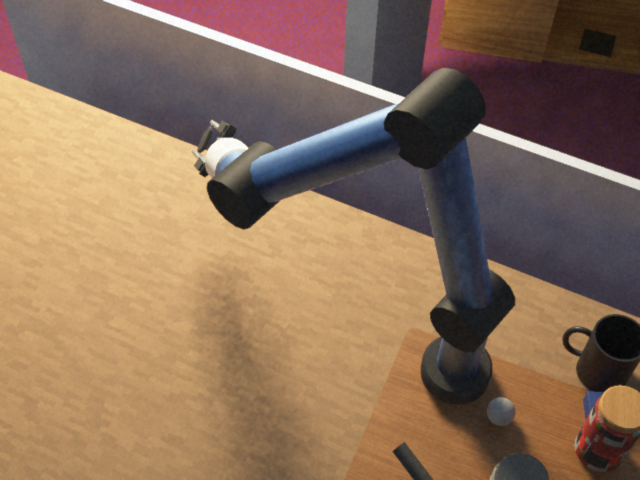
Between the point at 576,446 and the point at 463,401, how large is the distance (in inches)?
7.02

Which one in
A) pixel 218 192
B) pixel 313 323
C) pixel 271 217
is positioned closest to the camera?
pixel 218 192

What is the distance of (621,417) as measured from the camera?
1.307 metres

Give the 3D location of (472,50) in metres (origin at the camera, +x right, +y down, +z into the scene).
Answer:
(0.466, -0.579, 2.916)

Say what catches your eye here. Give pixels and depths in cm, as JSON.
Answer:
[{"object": "jar", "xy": [610, 429], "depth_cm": 131.5}]

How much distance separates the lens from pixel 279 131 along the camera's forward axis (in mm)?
1878

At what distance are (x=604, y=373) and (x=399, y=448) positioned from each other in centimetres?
36.0

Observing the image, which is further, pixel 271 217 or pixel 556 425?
pixel 271 217

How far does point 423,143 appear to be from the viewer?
1.103 meters

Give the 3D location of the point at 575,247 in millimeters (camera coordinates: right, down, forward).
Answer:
(467, 14, 1743)

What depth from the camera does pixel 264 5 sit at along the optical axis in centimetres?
303.7

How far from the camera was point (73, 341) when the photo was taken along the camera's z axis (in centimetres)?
153.6

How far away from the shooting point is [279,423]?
145.7 centimetres

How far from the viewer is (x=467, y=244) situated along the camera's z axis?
4.031ft

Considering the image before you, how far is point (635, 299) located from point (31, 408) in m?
1.087

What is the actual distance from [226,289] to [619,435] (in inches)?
26.08

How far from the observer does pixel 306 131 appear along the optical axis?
1840mm

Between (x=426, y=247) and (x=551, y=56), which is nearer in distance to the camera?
(x=426, y=247)
